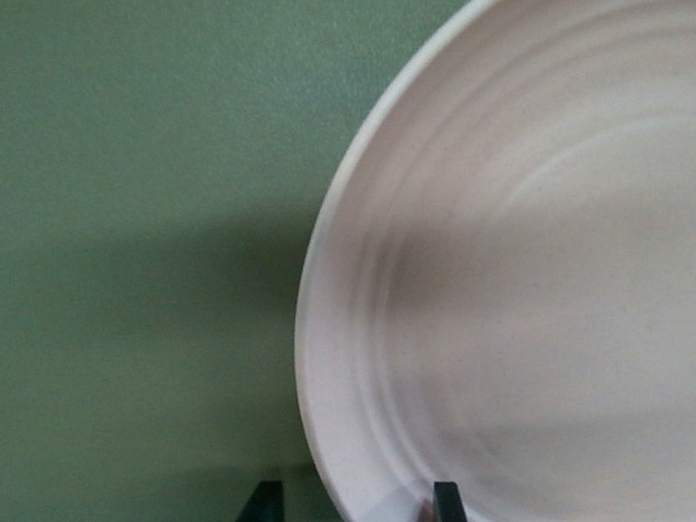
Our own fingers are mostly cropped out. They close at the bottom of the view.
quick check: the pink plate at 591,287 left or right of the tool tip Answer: Easy: right.
